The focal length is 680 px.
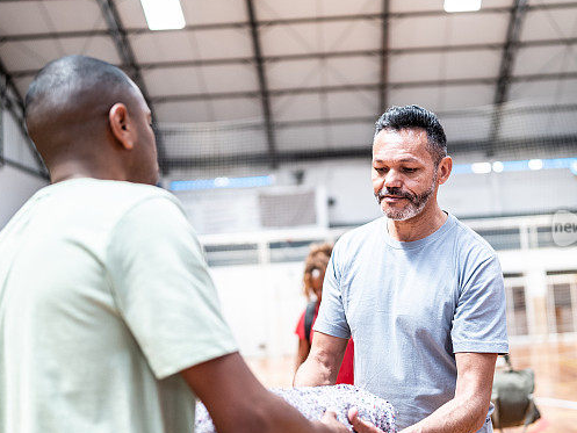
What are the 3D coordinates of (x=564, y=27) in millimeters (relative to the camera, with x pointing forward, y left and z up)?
(18410, -7622, 5227)

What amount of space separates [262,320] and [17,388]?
1778cm

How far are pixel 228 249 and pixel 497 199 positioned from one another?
28.6ft

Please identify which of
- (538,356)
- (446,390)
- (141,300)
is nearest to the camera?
(141,300)

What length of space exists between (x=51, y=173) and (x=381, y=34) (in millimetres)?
18448

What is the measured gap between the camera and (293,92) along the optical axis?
67.0 feet

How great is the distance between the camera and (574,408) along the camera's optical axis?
7.73 m

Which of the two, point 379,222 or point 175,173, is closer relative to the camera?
point 379,222

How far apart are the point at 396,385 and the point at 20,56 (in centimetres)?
1979

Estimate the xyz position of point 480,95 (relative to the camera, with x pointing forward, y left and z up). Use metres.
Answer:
(20.42, -5.81, 3.67)

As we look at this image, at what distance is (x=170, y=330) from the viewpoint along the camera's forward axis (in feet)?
2.96

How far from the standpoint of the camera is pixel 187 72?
1984cm

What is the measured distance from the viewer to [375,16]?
18.1 m

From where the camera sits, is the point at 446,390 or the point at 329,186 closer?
the point at 446,390

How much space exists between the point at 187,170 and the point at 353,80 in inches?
241

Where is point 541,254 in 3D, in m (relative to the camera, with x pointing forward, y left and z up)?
(18.86, -7.17, -1.08)

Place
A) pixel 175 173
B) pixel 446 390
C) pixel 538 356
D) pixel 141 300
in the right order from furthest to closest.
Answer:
pixel 175 173, pixel 538 356, pixel 446 390, pixel 141 300

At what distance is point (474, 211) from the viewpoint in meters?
21.4

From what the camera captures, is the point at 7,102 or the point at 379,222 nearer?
the point at 379,222

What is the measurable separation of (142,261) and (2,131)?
2040 centimetres

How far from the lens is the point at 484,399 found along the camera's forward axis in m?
1.59

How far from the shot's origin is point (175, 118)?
21.5 metres

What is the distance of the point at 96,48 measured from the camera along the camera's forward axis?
18665mm
